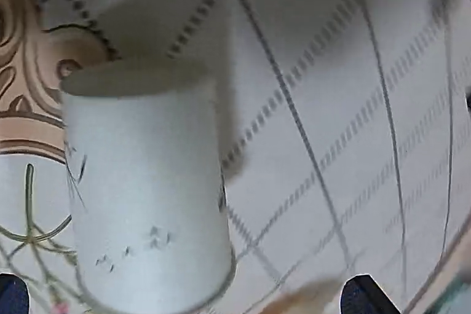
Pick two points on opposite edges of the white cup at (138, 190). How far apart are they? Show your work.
Real size ≈ 5.4 cm
Edges: (69, 198), (223, 181)
Size in the image = √((223 − 69)² + (198 − 181)²) = 155 px
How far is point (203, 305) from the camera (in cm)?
14.2
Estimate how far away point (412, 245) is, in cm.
30.3
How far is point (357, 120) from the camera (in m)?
0.195
